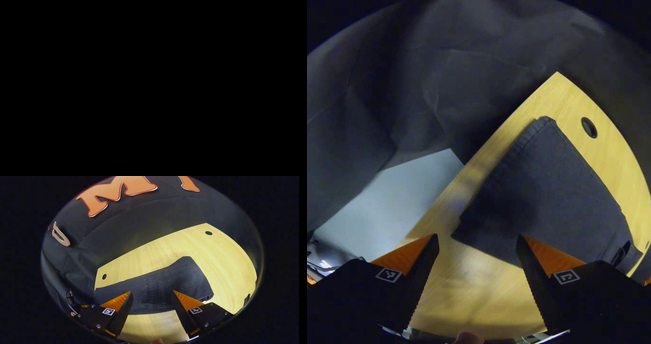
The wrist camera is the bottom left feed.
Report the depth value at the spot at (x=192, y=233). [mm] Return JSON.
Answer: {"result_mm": 408}
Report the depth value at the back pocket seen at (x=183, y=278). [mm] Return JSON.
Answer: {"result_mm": 246}
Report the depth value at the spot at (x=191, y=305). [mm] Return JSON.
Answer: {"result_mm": 83}
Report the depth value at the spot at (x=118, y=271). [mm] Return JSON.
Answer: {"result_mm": 448}
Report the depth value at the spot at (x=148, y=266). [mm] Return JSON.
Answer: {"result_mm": 383}
